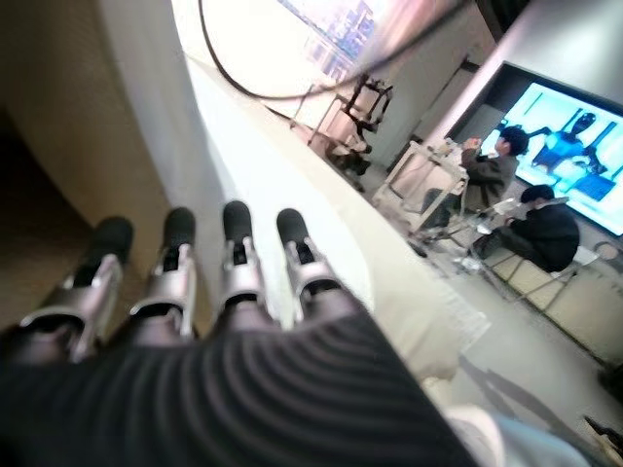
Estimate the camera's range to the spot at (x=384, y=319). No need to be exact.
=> Roughly 24 in from the viewpoint.
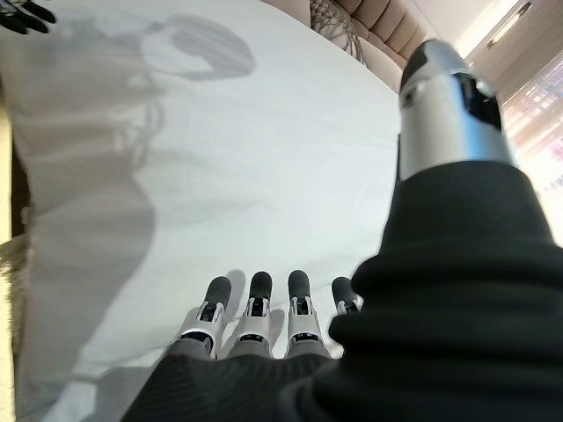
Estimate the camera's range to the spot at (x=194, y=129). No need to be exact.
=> Roughly 12 in from the viewpoint.
